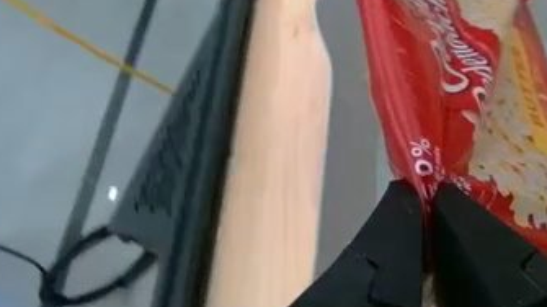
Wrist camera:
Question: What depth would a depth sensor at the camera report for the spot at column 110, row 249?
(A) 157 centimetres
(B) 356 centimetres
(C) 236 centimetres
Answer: A

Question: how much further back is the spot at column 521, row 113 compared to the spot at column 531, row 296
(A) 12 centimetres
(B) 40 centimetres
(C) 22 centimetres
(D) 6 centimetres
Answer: D

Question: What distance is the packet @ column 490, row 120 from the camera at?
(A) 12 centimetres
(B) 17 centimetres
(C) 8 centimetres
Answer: A

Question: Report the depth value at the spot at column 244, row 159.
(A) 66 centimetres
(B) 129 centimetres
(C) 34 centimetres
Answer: C

